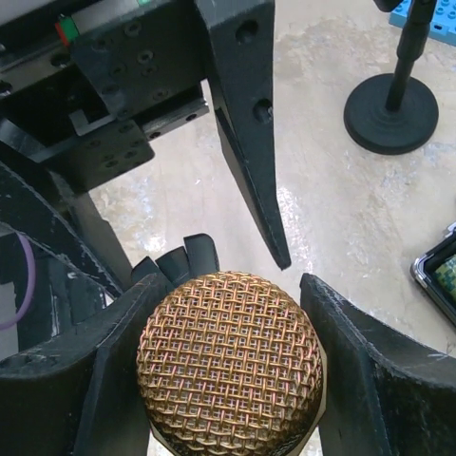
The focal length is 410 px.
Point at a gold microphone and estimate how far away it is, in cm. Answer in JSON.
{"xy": [231, 353], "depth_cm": 9.4}
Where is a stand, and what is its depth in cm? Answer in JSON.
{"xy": [390, 108], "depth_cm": 49.0}
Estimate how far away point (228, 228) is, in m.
0.494
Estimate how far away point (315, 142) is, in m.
0.513
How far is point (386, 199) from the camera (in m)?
0.474
